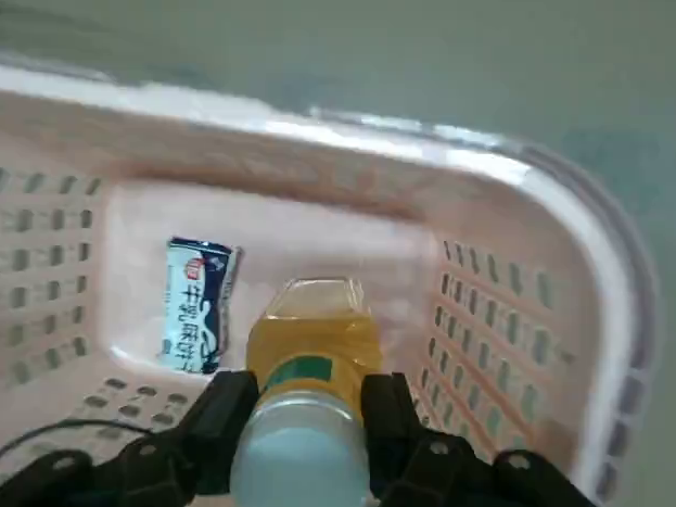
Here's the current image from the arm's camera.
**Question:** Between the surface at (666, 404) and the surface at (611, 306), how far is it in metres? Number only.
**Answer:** 0.261

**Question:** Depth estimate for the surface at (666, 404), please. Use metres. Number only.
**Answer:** 0.305

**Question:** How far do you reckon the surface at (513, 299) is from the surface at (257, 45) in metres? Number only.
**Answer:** 0.231

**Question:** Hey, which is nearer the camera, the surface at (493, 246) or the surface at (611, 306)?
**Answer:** surface at (611, 306)

